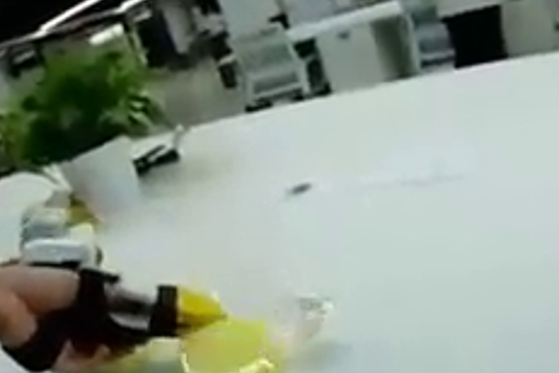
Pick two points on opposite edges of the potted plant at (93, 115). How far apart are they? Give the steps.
Actual span: about 26.2 cm
Edges: (61, 170), (130, 56)
Span in the image = sqrt((130 - 61)^2 + (170 - 56)^2) = 133 px
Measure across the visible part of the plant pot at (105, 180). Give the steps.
Actual span: about 13.0 cm
Edges: (75, 195), (135, 167)
Span in the image = sqrt((135 - 75)^2 + (195 - 167)^2) = 66 px
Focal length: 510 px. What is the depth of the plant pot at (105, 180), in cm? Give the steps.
Distance = focal length * actual span / span in the image = 510 * 13.0 / 66 = 100.5 cm
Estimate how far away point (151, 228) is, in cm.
82.6
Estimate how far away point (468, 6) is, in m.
2.377
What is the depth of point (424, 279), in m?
0.433
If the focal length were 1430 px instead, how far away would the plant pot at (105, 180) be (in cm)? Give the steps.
Distance = focal length * actual span / span in the image = 1430 * 13.0 / 66 = 281.7 cm
